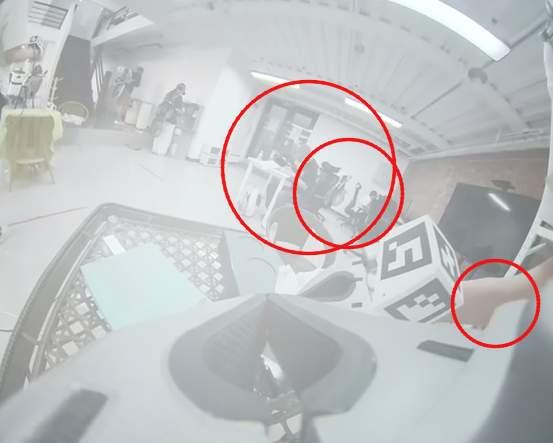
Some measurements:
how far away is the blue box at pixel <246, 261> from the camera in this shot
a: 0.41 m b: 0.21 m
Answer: a: 0.41 m
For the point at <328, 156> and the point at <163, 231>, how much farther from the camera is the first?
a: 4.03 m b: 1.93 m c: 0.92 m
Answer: a: 4.03 m
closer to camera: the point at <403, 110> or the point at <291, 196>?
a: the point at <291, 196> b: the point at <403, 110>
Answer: a: the point at <291, 196>
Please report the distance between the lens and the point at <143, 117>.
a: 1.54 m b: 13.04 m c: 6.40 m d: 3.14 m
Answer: d: 3.14 m
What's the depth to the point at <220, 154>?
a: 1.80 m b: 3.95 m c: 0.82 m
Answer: b: 3.95 m
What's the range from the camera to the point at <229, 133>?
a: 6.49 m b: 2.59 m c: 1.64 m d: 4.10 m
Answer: d: 4.10 m
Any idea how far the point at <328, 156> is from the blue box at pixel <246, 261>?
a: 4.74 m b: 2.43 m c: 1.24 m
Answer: a: 4.74 m
